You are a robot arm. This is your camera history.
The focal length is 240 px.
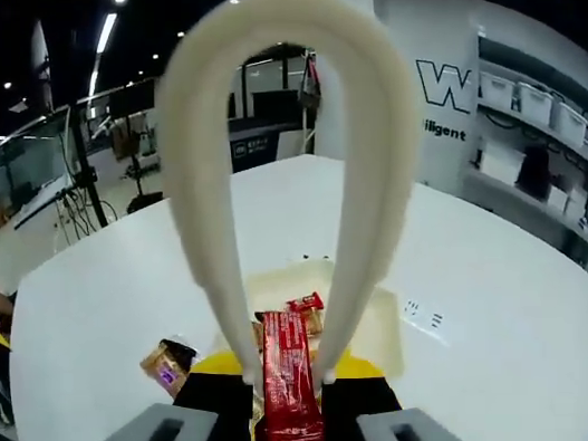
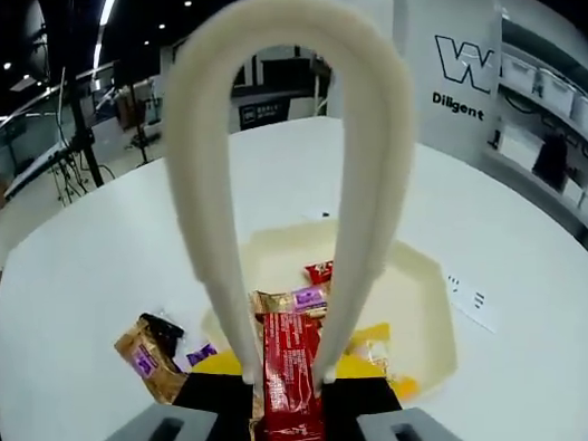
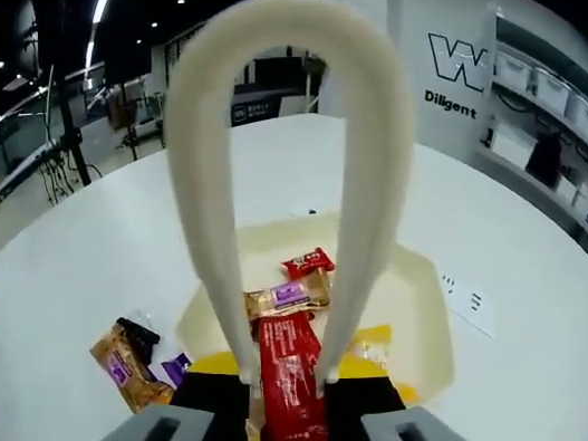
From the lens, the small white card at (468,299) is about 195 mm away.
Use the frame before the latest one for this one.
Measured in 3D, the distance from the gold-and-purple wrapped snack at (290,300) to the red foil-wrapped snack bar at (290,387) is 94 mm.
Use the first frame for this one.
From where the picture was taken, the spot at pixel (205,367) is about 75 mm away.
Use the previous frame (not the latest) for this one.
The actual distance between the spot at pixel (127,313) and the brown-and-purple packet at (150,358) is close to 77 mm.
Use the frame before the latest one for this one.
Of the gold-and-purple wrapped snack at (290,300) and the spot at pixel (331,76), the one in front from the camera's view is the gold-and-purple wrapped snack at (290,300).
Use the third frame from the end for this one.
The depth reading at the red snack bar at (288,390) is 88 mm.
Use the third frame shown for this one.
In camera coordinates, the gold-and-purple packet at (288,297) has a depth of 171 mm.
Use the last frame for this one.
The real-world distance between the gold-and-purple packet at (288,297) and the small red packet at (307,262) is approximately 44 mm.
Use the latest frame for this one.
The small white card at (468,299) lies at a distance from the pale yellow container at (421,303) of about 80 mm.
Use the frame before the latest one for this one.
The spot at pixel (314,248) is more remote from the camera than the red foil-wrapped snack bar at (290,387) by 166 mm.
